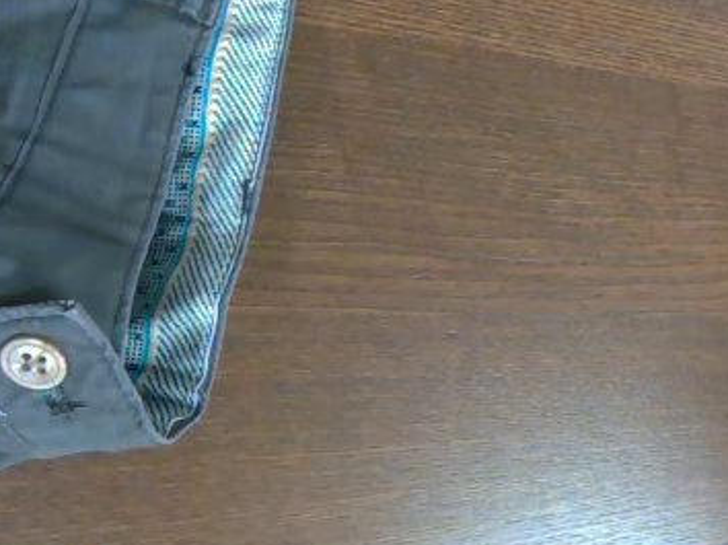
To keep the part of the garment located at 27,120 in view, which half of the photo should you cover, the right or left?
A: right
B: left
A: right
Which way must the camera pan, left or right, for the small metal button located at 33,360 to leave the frame without ever passing the middle?
A: right
B: left
A: right
Is a small leftward camera yaw a good way to centre the garment located at 27,120?
A: yes
B: no
A: yes
Sweeping your eyes across from the left edge, would the small metal button located at 33,360 be seen after or before the midpoint?
A: before
B: after
A: before
